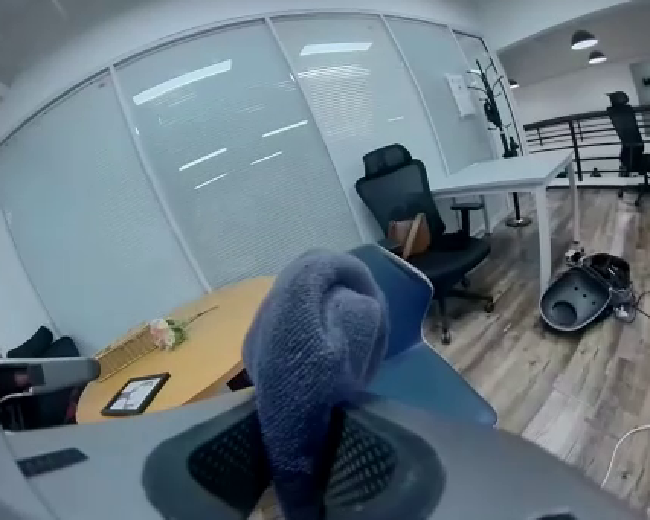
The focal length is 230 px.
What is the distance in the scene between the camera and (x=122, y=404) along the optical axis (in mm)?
409

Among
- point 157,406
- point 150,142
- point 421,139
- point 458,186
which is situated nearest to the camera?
point 157,406

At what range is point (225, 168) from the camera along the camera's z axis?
119.5 cm

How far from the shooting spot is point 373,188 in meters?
1.469

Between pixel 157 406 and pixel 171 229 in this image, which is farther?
pixel 171 229

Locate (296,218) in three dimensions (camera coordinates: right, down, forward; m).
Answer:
(-0.172, -0.254, 1.401)

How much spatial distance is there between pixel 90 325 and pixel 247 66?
1.871 metres

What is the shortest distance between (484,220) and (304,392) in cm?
271.1

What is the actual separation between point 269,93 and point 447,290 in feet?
5.414

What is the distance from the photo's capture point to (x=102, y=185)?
36.30 inches

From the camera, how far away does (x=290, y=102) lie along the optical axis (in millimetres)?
1294

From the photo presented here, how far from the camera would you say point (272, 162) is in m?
1.300

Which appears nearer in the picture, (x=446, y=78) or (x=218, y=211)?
(x=218, y=211)

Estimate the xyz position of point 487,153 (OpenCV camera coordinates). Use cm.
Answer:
(178.2, -116.0, 215.7)

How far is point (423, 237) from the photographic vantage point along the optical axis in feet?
4.544

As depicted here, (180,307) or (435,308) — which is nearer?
(180,307)

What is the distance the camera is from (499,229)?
7.121 ft

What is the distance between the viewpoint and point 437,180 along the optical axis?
5.951 ft

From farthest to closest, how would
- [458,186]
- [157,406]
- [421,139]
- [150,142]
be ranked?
[421,139] → [458,186] → [150,142] → [157,406]

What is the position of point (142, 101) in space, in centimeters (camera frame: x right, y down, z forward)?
(-102.1, -93.3, 94.4)

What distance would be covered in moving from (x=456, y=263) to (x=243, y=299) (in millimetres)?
1065

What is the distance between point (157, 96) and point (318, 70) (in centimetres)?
103.9

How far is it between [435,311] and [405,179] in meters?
0.908
